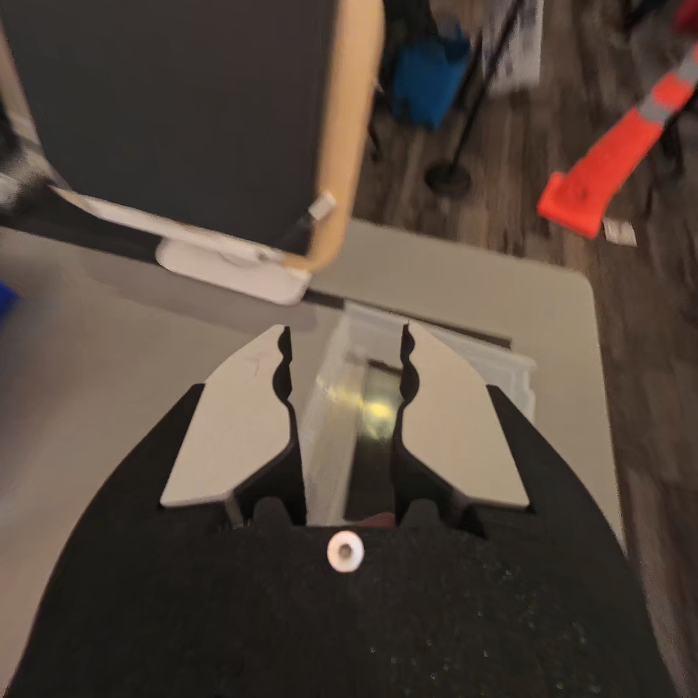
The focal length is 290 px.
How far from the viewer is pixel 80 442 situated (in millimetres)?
344

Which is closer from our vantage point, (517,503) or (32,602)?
(517,503)

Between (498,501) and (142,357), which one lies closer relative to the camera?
(498,501)

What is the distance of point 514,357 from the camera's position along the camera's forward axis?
1.024 feet

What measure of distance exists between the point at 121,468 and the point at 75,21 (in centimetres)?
37.0

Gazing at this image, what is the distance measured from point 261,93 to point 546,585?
0.324 meters

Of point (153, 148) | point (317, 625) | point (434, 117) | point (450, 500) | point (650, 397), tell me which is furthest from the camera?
point (434, 117)

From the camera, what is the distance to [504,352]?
0.312 m

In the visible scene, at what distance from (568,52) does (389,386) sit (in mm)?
3265

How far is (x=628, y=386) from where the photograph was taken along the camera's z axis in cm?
116.7

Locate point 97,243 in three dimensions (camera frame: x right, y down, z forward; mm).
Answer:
(-388, -163, 452)

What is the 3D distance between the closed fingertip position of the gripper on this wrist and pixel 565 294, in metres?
0.493

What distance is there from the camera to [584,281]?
49.0 cm

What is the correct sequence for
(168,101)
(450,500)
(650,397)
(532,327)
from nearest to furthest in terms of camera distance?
(450,500), (168,101), (532,327), (650,397)

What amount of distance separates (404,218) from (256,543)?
1553 millimetres

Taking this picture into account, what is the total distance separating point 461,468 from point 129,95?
1.231 ft

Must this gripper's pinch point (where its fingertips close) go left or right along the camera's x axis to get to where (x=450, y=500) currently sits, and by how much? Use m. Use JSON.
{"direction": "right", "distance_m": 0.023}

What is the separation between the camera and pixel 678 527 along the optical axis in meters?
0.980

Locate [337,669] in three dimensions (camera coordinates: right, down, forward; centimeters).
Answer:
(-0.1, 4.2, 3.8)

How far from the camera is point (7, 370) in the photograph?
0.370 metres

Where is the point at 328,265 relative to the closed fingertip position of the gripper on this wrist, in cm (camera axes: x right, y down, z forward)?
(-3.3, -12.4, 32.6)

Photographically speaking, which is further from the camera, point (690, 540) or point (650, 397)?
point (650, 397)

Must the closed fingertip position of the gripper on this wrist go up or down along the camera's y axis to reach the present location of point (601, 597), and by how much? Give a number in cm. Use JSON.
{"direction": "down", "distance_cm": 5.0}

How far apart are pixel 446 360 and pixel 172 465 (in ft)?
0.279

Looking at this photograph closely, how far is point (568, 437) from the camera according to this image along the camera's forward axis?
0.385 meters

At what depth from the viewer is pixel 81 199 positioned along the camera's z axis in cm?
31.1

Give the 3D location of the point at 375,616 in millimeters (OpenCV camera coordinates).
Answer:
(4, 39, 42)
